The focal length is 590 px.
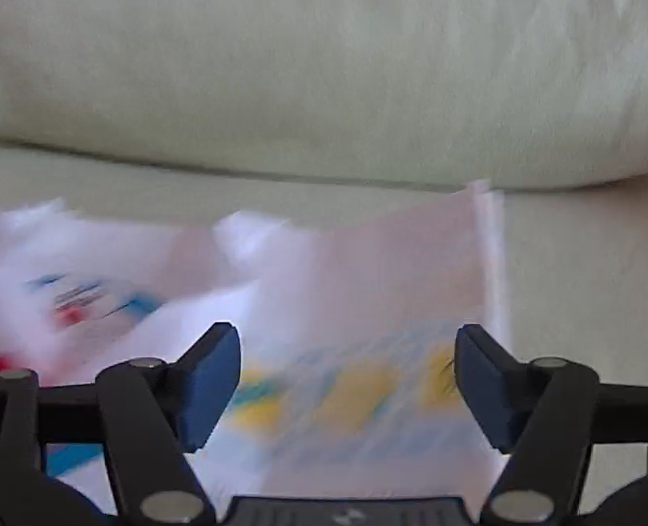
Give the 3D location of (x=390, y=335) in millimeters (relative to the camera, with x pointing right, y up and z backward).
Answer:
(26, -29, -232)

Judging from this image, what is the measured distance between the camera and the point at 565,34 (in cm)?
36.5

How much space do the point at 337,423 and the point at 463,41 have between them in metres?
0.29

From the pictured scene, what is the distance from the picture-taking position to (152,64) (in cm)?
42.5

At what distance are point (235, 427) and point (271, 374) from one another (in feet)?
0.10

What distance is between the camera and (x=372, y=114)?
1.375 ft

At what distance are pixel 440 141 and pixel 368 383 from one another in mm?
250

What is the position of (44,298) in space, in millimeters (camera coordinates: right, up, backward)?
(-138, -20, -271)

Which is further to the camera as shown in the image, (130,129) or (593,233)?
(130,129)

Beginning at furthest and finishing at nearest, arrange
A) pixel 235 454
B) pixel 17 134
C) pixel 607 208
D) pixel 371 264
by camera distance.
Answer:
1. pixel 17 134
2. pixel 607 208
3. pixel 371 264
4. pixel 235 454

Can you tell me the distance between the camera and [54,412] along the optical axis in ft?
0.28

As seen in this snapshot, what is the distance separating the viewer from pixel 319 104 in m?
0.42

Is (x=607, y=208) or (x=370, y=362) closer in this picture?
(x=370, y=362)

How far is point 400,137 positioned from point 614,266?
0.18 metres

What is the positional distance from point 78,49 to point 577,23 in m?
0.38

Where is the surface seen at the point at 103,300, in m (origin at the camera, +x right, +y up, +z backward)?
(-0.106, -0.020, -0.272)

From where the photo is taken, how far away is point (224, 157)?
457 millimetres

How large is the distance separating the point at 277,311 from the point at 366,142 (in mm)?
208

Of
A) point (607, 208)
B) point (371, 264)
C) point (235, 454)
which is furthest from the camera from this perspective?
point (607, 208)

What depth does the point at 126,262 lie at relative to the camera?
0.30m

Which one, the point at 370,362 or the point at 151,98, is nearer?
the point at 370,362

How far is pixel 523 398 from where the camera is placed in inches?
3.80

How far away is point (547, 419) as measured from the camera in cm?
7.7
